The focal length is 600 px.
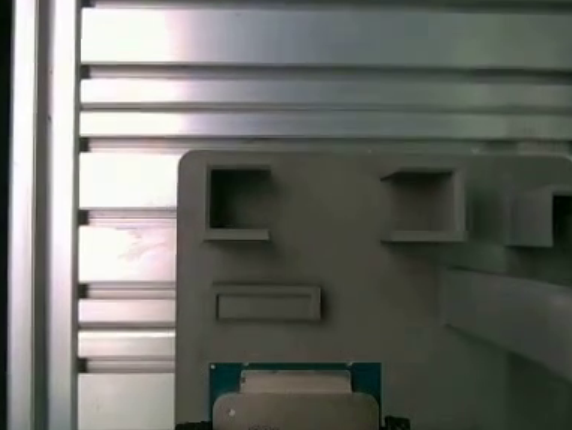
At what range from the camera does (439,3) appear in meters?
0.336

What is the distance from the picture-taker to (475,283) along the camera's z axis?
280 mm

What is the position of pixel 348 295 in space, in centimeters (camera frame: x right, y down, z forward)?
(3.3, 4.3, 32.0)

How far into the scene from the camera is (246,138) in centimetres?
32.7

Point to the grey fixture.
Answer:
(381, 253)

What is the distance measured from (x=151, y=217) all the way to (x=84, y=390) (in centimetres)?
9.9

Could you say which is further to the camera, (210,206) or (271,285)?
(271,285)

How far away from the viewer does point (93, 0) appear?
322 mm

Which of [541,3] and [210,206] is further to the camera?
[541,3]

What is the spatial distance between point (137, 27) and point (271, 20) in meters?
0.074

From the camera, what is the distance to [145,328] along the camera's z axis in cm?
31.9

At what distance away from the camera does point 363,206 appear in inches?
12.68

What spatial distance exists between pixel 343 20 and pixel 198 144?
0.106 m

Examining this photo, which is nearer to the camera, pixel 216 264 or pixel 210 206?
pixel 210 206

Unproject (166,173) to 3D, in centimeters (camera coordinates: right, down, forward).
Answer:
(-6.5, -2.3, 32.2)

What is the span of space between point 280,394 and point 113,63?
23.4 cm

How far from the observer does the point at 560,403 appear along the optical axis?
0.329 meters

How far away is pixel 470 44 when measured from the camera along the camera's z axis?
1.104ft
